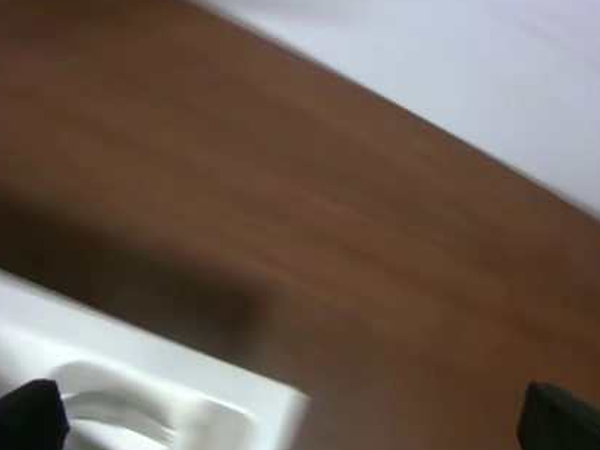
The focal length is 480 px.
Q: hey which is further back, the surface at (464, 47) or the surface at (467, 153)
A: surface at (467, 153)
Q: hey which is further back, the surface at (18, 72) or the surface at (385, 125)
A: surface at (385, 125)
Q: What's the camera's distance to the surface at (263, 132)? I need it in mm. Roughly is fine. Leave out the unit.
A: 321
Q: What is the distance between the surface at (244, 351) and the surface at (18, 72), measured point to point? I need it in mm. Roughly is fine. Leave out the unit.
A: 222
